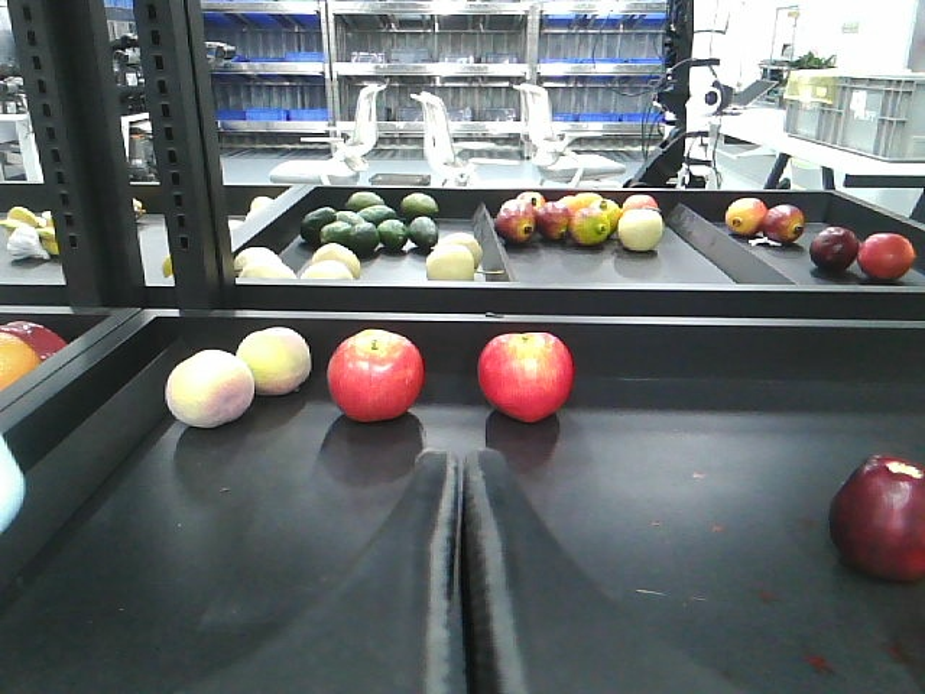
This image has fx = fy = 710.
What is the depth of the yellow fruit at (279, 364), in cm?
77.3
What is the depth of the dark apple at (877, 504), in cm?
48.5
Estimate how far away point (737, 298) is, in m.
0.911
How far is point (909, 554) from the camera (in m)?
0.483
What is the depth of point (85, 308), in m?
0.864
